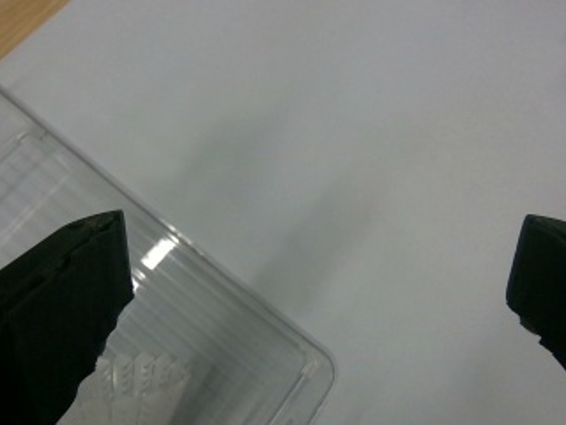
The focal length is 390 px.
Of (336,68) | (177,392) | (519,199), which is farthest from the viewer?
(336,68)

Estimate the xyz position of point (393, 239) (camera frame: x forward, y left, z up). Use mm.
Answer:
(249, -72, -18)

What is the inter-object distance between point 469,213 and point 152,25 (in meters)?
0.27

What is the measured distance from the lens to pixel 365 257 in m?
0.24

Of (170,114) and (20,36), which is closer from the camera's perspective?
(170,114)

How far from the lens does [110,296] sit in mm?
80

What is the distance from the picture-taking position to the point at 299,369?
0.737ft

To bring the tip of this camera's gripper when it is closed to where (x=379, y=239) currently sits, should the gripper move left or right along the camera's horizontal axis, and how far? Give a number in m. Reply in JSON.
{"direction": "right", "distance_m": 0.053}

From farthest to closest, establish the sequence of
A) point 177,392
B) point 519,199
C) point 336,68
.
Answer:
1. point 336,68
2. point 519,199
3. point 177,392

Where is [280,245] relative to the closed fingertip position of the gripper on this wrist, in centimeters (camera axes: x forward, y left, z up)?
(13.3, 1.1, -1.3)

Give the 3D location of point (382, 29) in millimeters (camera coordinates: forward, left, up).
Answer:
(300, -78, 144)

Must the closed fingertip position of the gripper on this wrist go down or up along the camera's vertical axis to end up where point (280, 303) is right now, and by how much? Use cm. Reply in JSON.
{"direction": "down", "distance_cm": 4.8}

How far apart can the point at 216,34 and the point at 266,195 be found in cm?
13.7

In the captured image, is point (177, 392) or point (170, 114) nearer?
point (177, 392)

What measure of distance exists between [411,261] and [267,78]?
0.16 meters

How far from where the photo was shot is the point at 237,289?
23.8 cm

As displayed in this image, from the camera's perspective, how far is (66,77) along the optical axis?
28.1cm

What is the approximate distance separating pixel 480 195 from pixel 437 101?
76 millimetres

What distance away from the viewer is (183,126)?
27.1 centimetres

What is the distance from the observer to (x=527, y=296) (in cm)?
8.3

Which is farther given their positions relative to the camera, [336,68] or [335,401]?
[336,68]

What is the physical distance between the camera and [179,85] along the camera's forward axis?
0.28 m

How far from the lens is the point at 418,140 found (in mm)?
271

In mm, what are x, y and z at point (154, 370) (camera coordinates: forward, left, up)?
(223, 75, -92)

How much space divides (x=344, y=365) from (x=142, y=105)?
22.2cm

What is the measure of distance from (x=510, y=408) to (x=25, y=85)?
1.262 feet

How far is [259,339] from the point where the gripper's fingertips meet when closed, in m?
0.14
